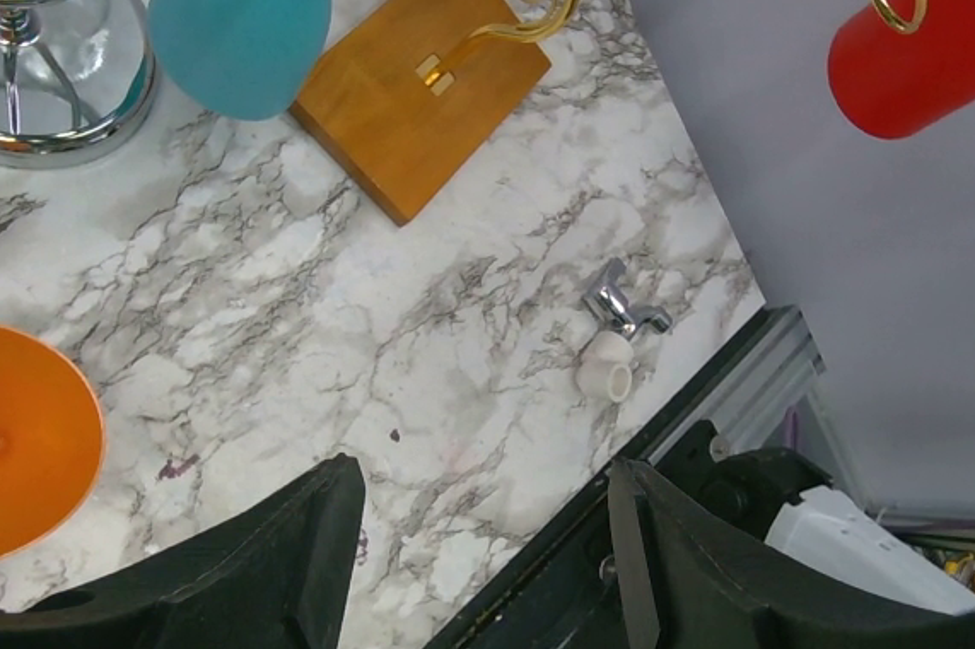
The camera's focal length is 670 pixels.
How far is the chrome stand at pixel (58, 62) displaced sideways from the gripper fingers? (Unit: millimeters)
Close to 251 millimeters left.
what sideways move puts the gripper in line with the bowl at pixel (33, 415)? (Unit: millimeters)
Approximately 231 millimeters left.
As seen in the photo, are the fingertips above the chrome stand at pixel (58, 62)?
No.
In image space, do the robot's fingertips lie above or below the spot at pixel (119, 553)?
The robot's fingertips appear above the spot at pixel (119, 553) in the image.
